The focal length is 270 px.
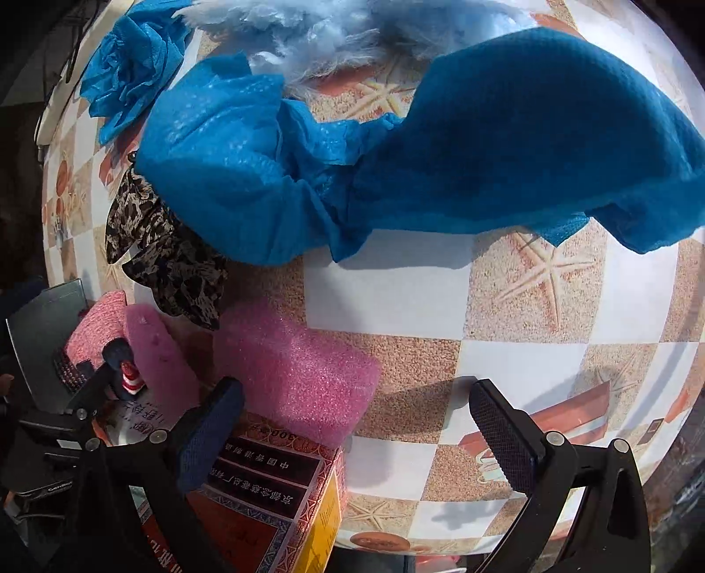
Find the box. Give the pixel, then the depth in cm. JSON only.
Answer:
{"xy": [264, 485], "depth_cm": 9.9}

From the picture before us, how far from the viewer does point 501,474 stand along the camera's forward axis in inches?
4.94

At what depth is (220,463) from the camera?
108 mm

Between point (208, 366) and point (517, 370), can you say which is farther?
point (208, 366)

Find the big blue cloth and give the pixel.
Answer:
[506,146]

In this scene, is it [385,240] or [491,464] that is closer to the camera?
[385,240]

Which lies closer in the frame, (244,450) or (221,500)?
(221,500)

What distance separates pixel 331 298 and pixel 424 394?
0.198ft

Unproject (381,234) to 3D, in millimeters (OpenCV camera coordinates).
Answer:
(10, -25, 98)

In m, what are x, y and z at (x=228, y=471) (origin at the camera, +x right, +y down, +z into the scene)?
(-0.063, 0.084, 0.104)

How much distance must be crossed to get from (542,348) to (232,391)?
0.14 meters

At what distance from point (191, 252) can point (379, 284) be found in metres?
0.07

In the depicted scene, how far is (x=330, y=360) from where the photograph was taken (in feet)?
0.36

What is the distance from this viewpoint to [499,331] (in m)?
0.10

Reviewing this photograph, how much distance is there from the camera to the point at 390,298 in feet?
0.35

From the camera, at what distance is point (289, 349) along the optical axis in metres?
0.11

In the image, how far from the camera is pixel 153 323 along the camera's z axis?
0.428 ft

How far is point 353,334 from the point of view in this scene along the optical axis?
114 millimetres

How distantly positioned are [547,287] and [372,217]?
75 mm
